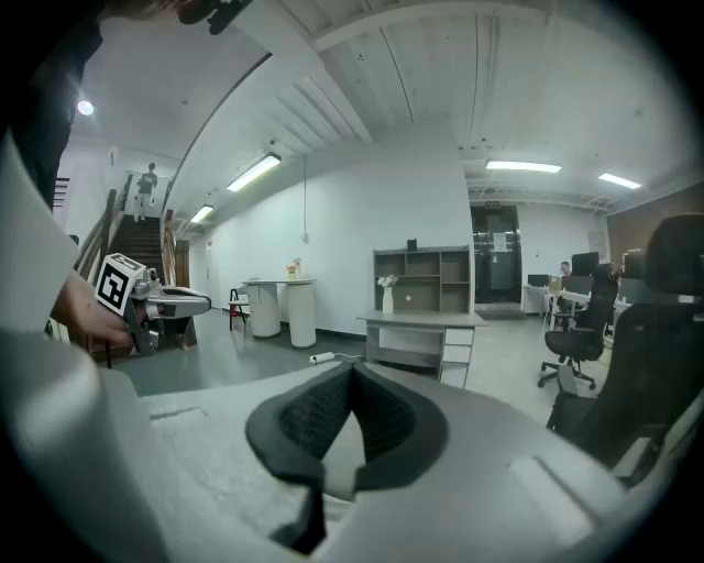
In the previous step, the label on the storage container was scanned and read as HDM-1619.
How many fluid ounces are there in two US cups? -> 16 US fluid ounces
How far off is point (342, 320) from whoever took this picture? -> 2.05 meters.
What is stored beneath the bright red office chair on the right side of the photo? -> The office chair is black, not red.
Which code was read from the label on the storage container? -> The code read from the label was HDM-1619.
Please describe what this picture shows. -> A wide-angle view of a white-walled office shows a gripper with dark jaws in the foreground, a grey desk with shelves, black office chairs, and a person on a staircase to the left.
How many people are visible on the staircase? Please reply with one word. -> One
